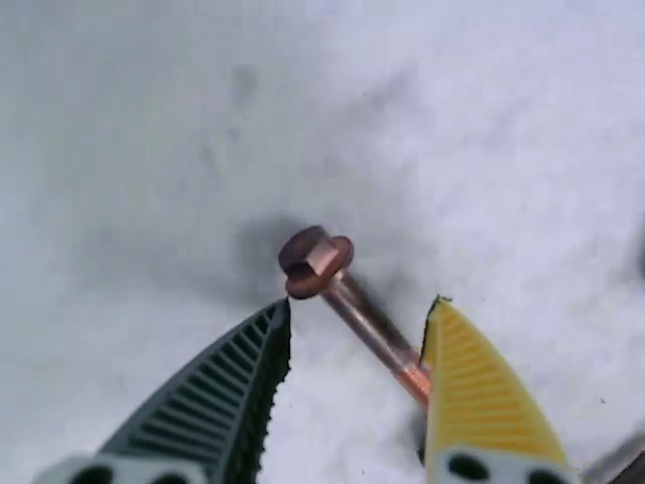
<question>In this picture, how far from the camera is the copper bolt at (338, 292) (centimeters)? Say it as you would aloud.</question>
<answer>thirteen centimetres</answer>
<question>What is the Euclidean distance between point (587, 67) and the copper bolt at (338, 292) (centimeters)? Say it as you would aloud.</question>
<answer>ten centimetres</answer>
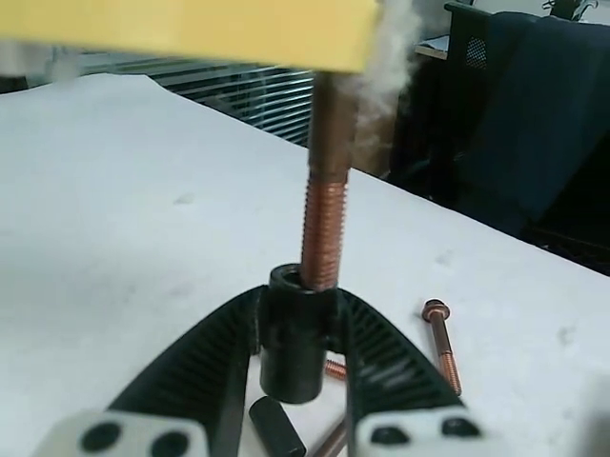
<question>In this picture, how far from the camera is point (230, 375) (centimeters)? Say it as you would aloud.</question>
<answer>nine centimetres</answer>
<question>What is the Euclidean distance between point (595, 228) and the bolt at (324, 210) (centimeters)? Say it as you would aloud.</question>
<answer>sixty-two centimetres</answer>
